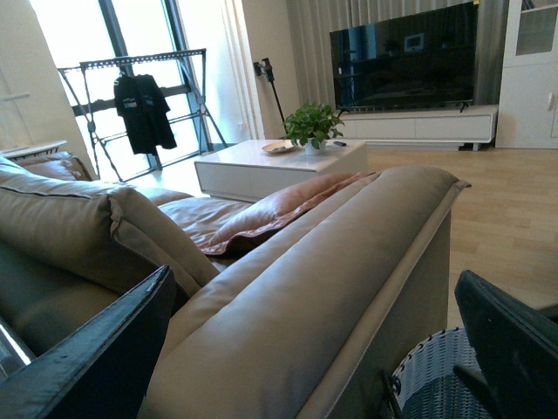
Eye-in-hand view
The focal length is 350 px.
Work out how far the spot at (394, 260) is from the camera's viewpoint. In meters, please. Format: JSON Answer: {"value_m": 0.668}
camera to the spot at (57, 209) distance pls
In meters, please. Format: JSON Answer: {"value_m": 0.620}
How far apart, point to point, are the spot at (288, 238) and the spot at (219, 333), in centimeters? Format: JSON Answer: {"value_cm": 30.7}
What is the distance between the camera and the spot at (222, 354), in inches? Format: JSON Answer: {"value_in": 16.7}
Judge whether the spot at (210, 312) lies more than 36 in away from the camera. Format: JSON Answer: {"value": false}
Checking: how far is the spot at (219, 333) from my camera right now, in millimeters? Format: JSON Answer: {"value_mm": 460}
